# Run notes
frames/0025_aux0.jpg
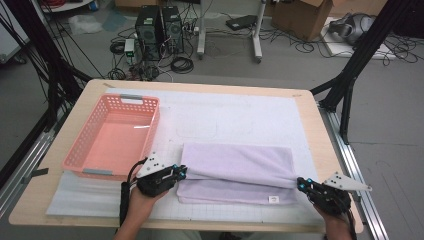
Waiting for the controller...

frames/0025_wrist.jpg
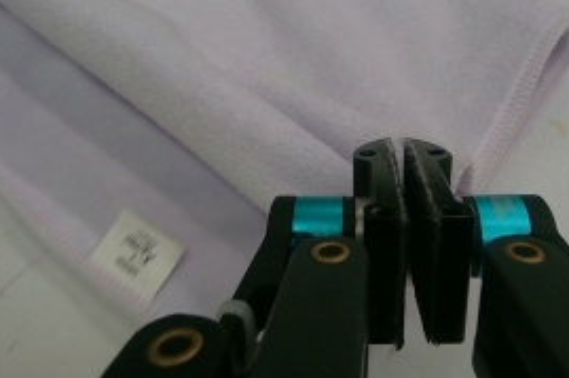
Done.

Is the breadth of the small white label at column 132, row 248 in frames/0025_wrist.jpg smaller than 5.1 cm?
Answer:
yes
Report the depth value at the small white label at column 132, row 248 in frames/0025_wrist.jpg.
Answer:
15.7 cm
